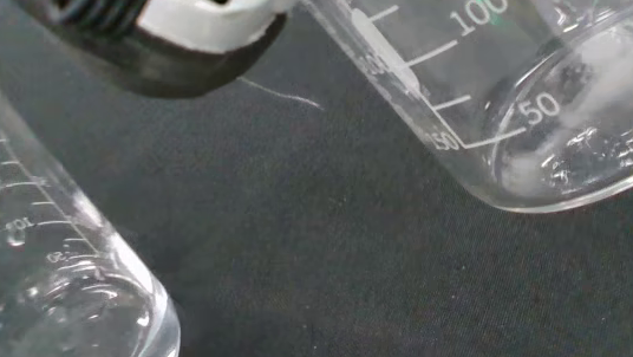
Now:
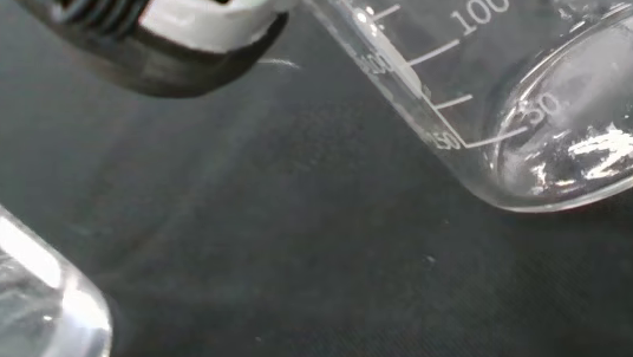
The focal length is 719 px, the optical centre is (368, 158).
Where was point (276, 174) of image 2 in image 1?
[312, 205]
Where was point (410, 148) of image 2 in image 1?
[430, 200]
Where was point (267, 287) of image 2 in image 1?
[316, 304]
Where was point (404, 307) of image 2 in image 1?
[434, 333]
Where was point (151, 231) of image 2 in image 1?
[199, 241]
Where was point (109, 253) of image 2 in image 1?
[160, 257]
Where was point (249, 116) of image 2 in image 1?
[280, 147]
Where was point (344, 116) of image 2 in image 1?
[369, 162]
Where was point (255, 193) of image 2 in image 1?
[295, 220]
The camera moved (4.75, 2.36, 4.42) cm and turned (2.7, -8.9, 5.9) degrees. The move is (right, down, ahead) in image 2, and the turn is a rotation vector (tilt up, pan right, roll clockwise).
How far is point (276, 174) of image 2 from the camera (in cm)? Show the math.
Same point in image 1: (312, 205)
Lens distortion: small
With the camera's turn undone = (312, 205) rotated by (-2.7, 8.9, -5.9) degrees = (431, 239)
Parallax in x = 431 - 276 = 155 px
Pixels from centre = 431 - 368 = 63 px
Depth = (focal length * move right - pixels from centre * move ahead) / parallax = (719 * 4.75 - 63 * 4.42) / 155 = (3415.25 - 278.46) / 155 = 3136.79 / 155 = 20.2 cm
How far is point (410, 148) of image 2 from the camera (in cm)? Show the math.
Same point in image 1: (430, 200)
Lens distortion: small
With the camera's turn undone = (430, 200) rotated by (-2.7, 8.9, -5.9) degrees = (551, 223)
Parallax in x = 551 - 410 = 141 px
Pixels from centre = 551 - 368 = 183 px
Depth = (focal length * move right - pixels from centre * move ahead) / parallax = (719 * 4.75 - 183 * 4.42) / 141 = (3415.25 - 808.86) / 141 = 2606.39 / 141 = 18.5 cm
